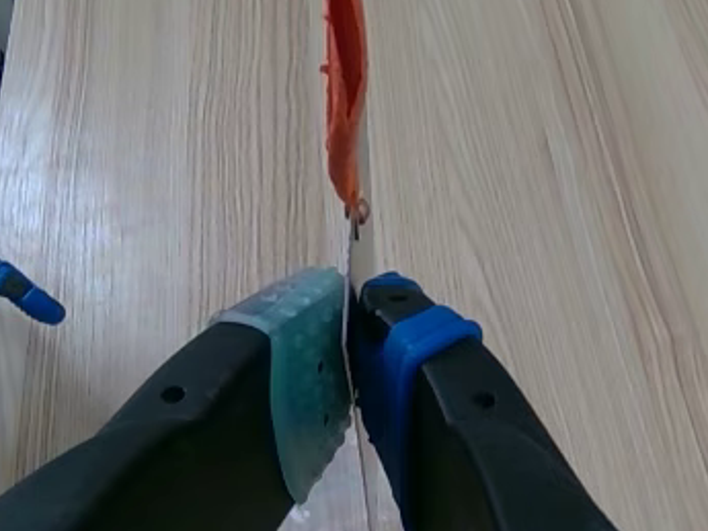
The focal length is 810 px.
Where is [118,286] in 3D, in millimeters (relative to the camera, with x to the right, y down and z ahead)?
(-135, 12, 475)

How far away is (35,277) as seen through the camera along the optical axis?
0.481 meters

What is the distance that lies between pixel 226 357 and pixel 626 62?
50.9 centimetres

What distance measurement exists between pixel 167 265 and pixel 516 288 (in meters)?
0.203

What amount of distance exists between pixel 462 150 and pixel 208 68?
7.27 inches

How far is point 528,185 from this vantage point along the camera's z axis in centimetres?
49.2

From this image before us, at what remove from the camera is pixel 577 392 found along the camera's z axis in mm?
419

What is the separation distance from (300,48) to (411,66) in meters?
0.078

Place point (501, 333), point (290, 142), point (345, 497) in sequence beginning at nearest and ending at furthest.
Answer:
1. point (345, 497)
2. point (501, 333)
3. point (290, 142)

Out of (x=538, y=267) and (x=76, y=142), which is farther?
(x=76, y=142)

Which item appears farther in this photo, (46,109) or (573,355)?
(46,109)

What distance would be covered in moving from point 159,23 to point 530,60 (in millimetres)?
262

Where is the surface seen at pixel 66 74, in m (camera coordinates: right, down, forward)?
(-0.193, -0.129, 0.563)

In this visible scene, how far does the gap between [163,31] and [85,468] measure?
1.790 feet

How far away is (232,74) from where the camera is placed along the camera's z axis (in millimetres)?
556

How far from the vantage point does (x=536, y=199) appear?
0.486m

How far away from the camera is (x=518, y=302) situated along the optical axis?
0.450 m

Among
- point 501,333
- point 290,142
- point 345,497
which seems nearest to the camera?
point 345,497

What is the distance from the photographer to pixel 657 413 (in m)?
0.409

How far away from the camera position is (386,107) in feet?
1.748

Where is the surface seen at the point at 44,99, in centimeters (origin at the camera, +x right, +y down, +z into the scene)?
(-20.4, -11.0, 55.3)

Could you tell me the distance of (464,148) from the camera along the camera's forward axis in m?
0.511

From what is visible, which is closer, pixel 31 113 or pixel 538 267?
pixel 538 267
